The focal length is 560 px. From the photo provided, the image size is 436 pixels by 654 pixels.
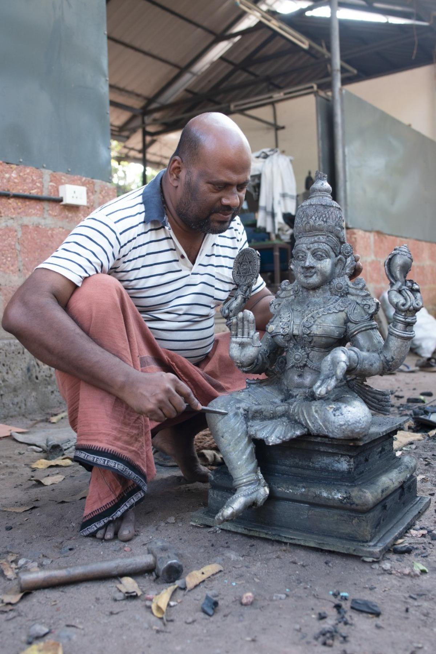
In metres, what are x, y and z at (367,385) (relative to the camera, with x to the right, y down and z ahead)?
(0.58, 0.22, 2.17)

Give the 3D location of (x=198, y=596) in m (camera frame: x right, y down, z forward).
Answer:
(-0.06, 0.81, 1.68)

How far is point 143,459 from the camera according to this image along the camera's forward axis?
213 centimetres

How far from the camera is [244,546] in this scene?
2012mm

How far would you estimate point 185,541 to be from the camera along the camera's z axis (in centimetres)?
206

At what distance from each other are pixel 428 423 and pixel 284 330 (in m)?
1.81

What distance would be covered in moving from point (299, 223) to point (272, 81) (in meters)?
10.0

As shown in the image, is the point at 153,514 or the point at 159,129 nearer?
the point at 153,514

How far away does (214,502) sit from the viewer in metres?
2.21

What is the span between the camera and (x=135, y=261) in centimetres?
255

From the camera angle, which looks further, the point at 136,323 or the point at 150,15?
the point at 150,15

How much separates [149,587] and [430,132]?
10.2 metres

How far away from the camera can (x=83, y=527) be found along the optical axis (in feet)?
6.89

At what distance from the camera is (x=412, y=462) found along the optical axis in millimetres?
2307

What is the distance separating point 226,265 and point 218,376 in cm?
56

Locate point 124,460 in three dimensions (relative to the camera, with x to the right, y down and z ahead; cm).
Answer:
(-34, 49, 205)

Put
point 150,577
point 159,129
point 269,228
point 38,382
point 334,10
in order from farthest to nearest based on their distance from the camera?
point 159,129
point 269,228
point 334,10
point 38,382
point 150,577

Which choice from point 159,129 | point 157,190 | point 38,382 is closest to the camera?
point 157,190

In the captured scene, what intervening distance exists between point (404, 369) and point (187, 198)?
172 inches

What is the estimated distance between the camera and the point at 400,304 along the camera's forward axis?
1.91m

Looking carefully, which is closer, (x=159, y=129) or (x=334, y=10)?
(x=334, y=10)

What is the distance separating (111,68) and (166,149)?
130 inches

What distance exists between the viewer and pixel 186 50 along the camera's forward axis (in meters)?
9.38
